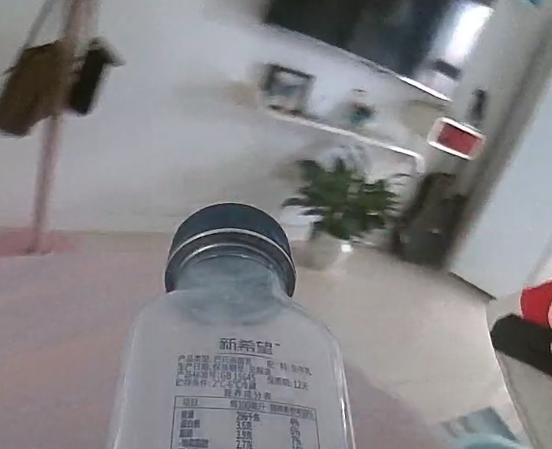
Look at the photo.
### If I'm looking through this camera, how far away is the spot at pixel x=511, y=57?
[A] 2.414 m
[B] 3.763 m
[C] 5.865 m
A

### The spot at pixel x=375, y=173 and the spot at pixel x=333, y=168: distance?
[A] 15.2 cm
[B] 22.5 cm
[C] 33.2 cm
C

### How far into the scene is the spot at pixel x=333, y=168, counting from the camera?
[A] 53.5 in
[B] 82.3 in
B

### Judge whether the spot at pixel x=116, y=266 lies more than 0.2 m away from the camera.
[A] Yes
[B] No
A

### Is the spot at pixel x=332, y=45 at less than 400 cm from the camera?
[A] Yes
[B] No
A

